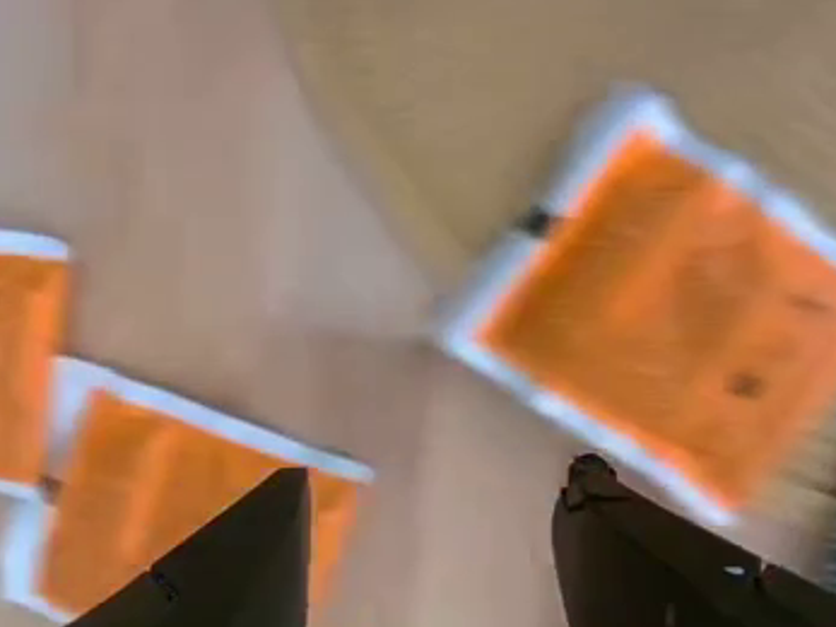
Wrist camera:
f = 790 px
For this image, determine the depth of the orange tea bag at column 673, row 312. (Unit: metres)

0.165 m

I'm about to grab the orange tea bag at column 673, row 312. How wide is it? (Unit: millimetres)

74 mm

